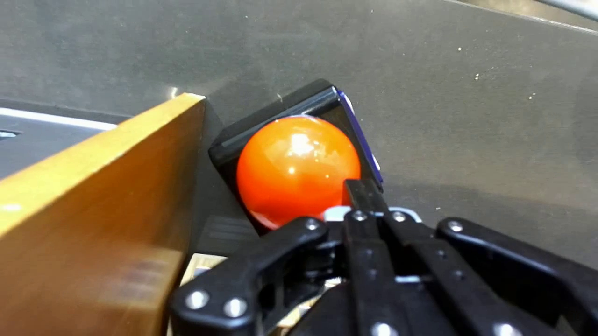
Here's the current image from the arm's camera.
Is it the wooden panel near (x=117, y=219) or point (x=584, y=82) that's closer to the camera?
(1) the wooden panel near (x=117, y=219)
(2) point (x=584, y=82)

1

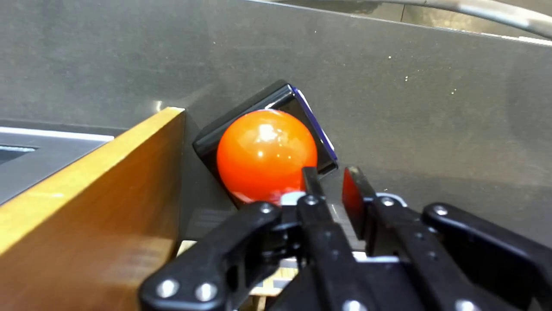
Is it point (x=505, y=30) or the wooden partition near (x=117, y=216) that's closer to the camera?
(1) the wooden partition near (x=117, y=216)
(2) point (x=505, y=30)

1

